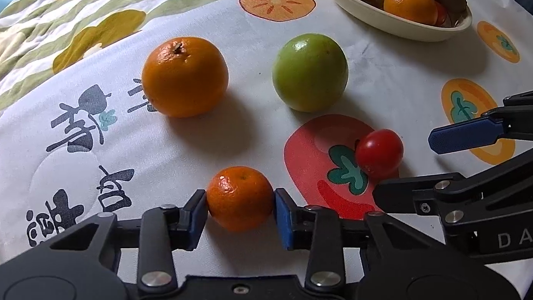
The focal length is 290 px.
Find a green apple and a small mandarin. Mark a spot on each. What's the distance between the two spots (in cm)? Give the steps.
Green apple: pixel (310, 73), depth ≈ 17.4 cm
Small mandarin: pixel (239, 198), depth ≈ 13.4 cm
Difference in the image plane ≈ 8.1 cm
Depth difference = 17.4 - 13.4 = 4.0 cm
Distance = sqrt(difference in the image plane^2 + depth difference^2) = sqrt(8.1^2 + 4.0^2) = 9.0 cm
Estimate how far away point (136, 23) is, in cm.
58.9
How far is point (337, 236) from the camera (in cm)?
8.2
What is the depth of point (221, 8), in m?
0.29
